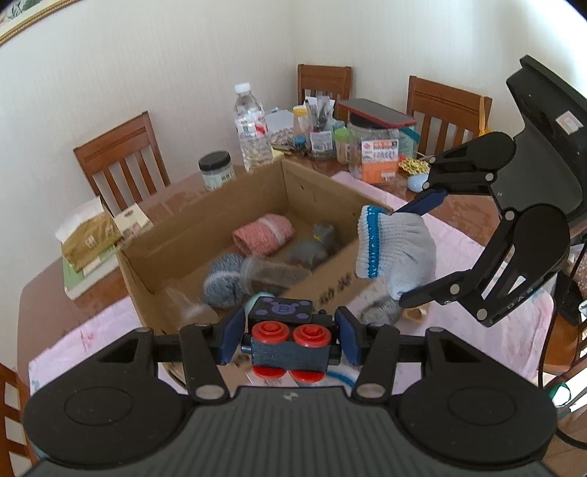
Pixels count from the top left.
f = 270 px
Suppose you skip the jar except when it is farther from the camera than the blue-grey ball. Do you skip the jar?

No.

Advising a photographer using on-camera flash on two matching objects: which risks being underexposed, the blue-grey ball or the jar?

The jar.

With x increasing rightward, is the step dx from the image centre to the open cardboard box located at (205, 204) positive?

No.

